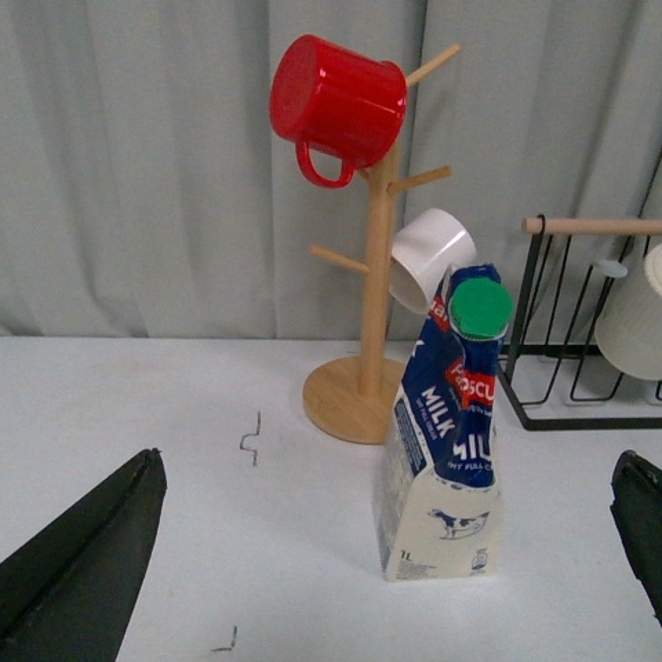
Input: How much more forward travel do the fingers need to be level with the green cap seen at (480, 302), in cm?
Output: Roughly 17.5 centimeters.
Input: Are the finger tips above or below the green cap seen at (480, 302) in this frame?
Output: Below.
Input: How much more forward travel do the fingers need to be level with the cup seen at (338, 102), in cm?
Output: Roughly 30.1 centimeters.
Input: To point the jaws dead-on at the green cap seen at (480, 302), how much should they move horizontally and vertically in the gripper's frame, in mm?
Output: 69 millimeters right and 55 millimeters down.
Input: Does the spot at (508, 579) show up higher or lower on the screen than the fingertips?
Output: Lower.
